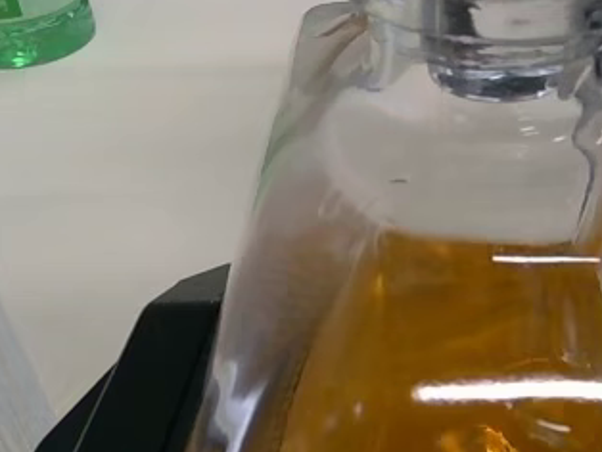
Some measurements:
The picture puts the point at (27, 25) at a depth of 14.3 inches.
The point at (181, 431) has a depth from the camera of 2.6 inches.
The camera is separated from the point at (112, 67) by 14.3 inches.
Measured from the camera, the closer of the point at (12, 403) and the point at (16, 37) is the point at (12, 403).
